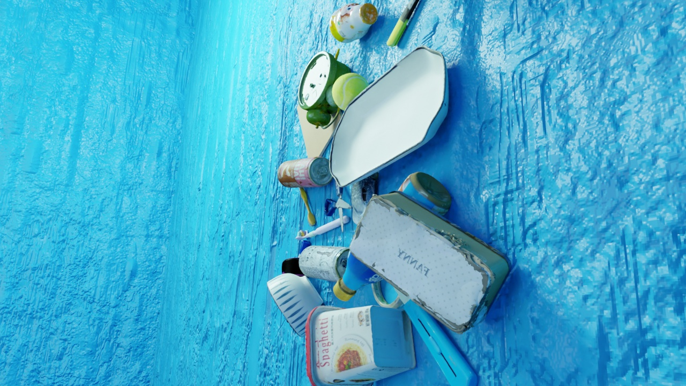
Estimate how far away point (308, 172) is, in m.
0.948
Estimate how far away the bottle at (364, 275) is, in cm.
65.7
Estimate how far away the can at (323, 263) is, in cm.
82.3
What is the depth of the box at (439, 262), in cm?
55.1
